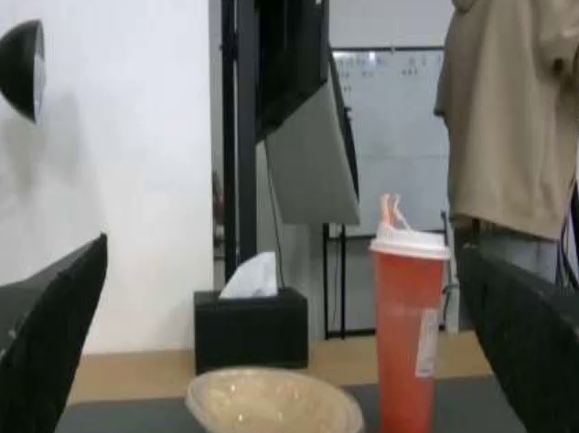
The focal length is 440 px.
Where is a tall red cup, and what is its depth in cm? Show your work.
Position in the image: (411, 332)
Edges: (376, 323), (438, 323)
Apparent size = 438 − 376 = 62 px
Physical size ≈ 6.9 cm
Depth = focal length × physical size ÷ apparent size = 440 × 6.9 ÷ 62 = 49.0 cm
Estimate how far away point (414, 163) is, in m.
2.86
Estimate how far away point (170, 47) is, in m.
0.88
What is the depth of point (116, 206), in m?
0.88
